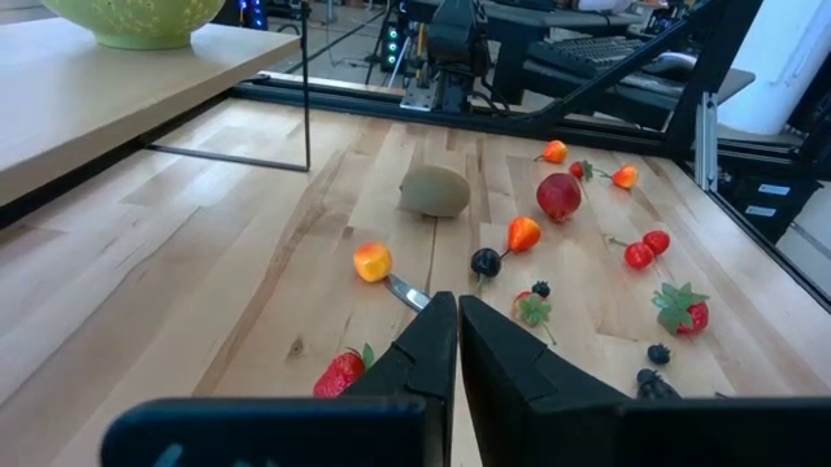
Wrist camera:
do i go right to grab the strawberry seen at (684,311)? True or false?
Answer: true
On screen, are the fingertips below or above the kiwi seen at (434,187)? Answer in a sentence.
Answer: In the picture, the fingertips are below the kiwi seen at (434,187).
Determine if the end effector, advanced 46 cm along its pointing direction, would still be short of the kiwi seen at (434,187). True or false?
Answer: false
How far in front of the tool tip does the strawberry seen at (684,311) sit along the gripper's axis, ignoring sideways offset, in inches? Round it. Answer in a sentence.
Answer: Along the gripper's pointing direction, the strawberry seen at (684,311) lies ahead of the fingertips by 7 in.
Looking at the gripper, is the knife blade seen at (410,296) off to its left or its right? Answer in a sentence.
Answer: The side of the gripper that the knife blade seen at (410,296) is on is the left.
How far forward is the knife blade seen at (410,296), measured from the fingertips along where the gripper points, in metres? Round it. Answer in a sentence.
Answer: The remaining forward travel before the fingers are even with the knife blade seen at (410,296) is 0.20 m.
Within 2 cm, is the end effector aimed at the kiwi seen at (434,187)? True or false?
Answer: false
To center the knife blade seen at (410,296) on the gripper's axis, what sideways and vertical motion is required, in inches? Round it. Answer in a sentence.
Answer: In the gripper's own frame, pointing the fingers straight at the knife blade seen at (410,296) calls for a shift of 1 in to the left and 4 in down.
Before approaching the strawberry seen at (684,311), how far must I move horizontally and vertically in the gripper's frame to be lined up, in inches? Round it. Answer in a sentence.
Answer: The in-plane displacement from the gripper axis to the strawberry seen at (684,311) amounts to 8 in to the right and 4 in down.
